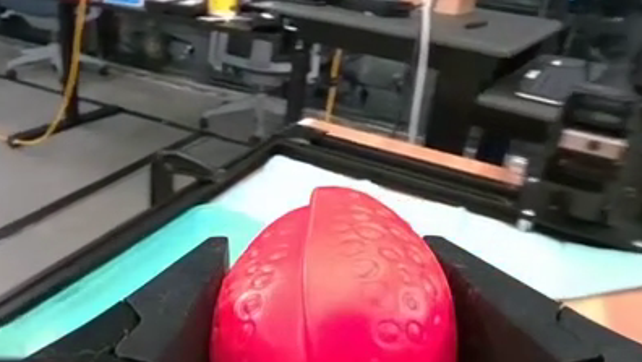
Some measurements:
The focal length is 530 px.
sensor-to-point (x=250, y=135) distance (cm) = 299
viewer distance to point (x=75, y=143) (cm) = 260
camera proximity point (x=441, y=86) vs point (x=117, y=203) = point (x=441, y=86)
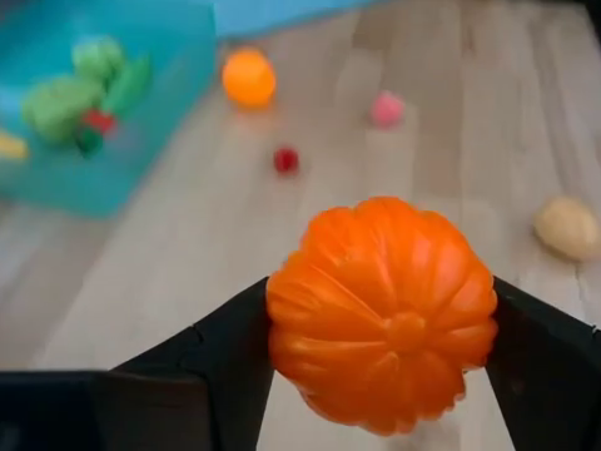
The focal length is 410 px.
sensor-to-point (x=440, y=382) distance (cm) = 8
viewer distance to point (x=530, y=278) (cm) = 31
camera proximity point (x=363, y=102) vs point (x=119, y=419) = point (x=119, y=419)
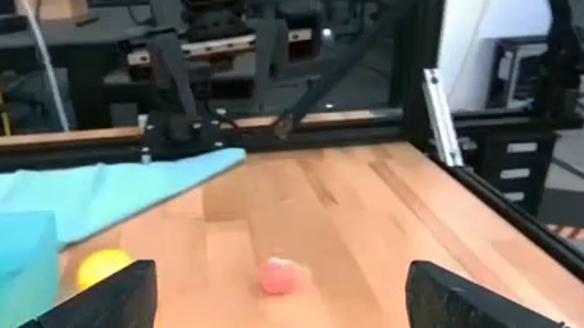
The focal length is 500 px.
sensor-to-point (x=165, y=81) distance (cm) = 45
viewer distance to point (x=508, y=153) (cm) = 84
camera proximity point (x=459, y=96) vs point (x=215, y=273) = point (x=215, y=273)
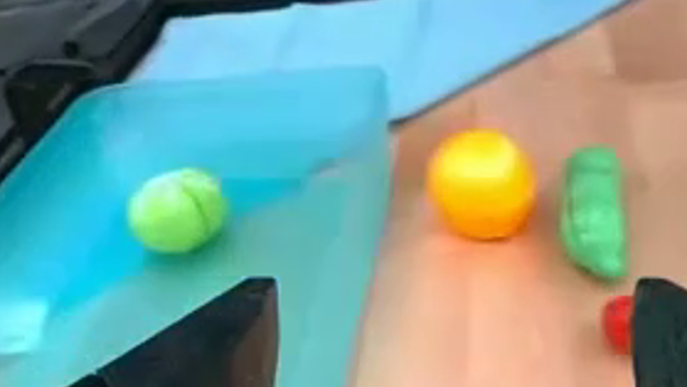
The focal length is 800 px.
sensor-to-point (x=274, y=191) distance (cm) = 48
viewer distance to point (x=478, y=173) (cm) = 39
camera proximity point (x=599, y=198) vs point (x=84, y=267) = point (x=599, y=198)
